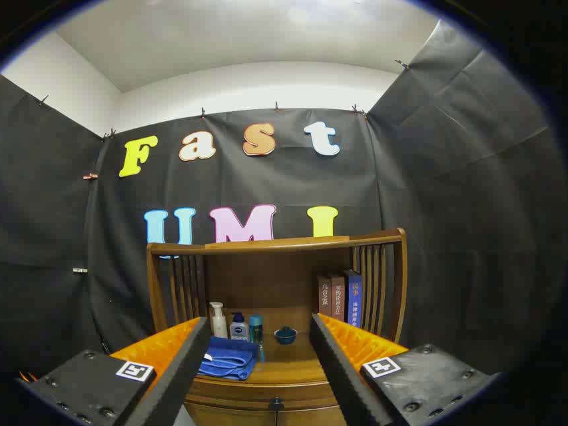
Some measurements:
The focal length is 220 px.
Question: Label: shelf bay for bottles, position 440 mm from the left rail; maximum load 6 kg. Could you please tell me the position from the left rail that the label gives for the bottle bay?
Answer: The label gives the position as 440 mm from the left rail.

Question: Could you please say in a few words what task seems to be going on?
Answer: Tidying or handling shelf items

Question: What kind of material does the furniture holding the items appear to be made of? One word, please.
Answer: Wood

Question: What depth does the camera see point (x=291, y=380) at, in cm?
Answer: It's roughly 36.9 cm from the lens.

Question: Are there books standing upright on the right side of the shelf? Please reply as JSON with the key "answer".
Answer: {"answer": "yes"}

